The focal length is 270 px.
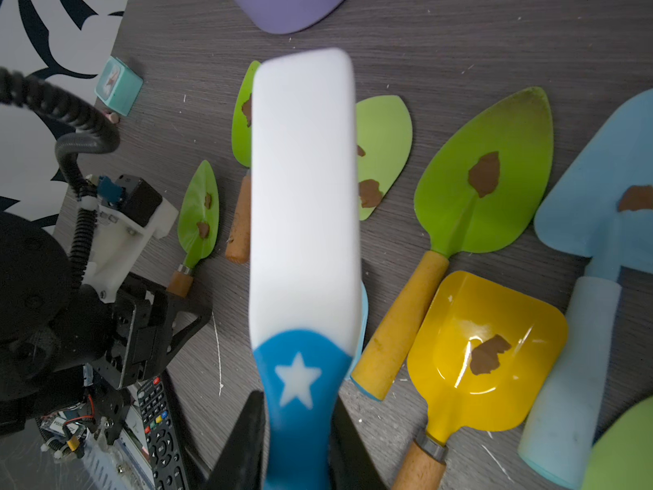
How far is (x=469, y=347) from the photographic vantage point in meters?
0.186

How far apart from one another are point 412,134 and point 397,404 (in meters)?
0.192

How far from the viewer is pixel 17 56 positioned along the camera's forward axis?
37.9 centimetres

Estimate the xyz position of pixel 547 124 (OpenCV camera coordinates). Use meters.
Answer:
(0.133, -0.068, 0.183)

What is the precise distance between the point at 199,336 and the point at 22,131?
1.542ft

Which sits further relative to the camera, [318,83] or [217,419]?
[217,419]

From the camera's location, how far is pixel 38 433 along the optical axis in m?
0.374

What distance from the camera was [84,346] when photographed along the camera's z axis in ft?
0.584

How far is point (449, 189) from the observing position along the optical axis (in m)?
0.205

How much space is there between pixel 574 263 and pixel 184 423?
0.358m

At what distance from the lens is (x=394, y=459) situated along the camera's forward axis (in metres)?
0.201

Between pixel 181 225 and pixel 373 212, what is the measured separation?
22.5 centimetres

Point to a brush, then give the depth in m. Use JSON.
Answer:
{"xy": [303, 191], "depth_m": 0.068}

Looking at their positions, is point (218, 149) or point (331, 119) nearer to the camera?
point (331, 119)

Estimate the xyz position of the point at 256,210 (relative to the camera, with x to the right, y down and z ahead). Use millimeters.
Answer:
(-19, -8, 71)

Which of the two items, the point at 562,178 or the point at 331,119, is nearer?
the point at 331,119

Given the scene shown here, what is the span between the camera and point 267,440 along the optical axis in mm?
123

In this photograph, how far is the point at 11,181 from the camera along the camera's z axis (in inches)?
16.13
